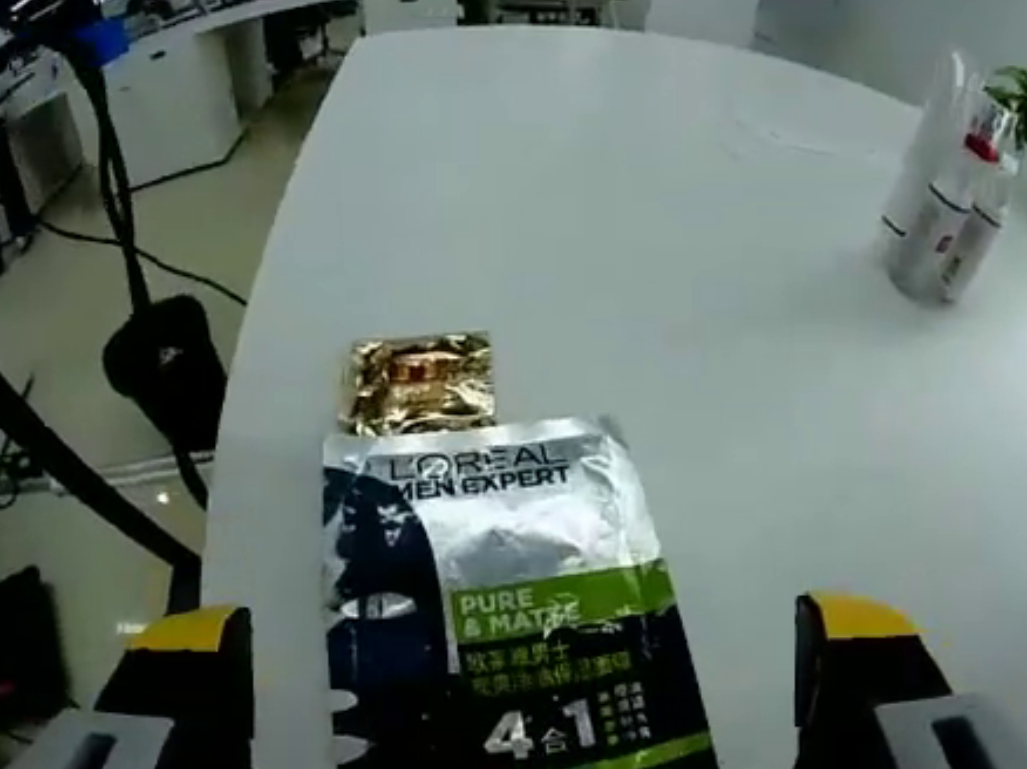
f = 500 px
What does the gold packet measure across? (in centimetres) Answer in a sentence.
The span of the gold packet from edge to edge is 6.3 centimetres.
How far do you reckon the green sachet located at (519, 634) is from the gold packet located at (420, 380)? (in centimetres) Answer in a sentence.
From the green sachet to the gold packet it is 11.0 centimetres.
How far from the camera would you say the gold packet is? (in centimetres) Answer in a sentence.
The range from the camera to the gold packet is 20.6 centimetres.
